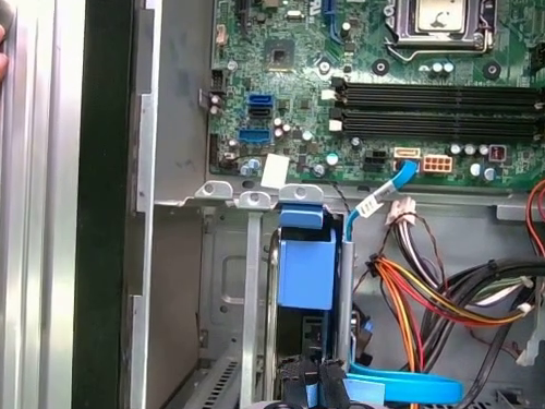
Which one is closer up, the spot at 434,195 or the spot at 113,370?
a. the spot at 113,370 b. the spot at 434,195
a.
How far away from the viewer does the spot at 108,207 sit?
a. 162 millimeters b. 107 millimeters
a.
Work out how far the spot at 65,67 is from the spot at 113,370.
a. 672 millimeters b. 433 millimeters c. 1041 millimeters d. 280 millimeters
d.
What's the depth to the spot at 65,67?
a. 192 millimeters b. 645 millimeters c. 352 millimeters
c.
Estimate the camera's range to the spot at 146,296.
a. 44 millimeters b. 167 millimeters c. 86 millimeters
b.
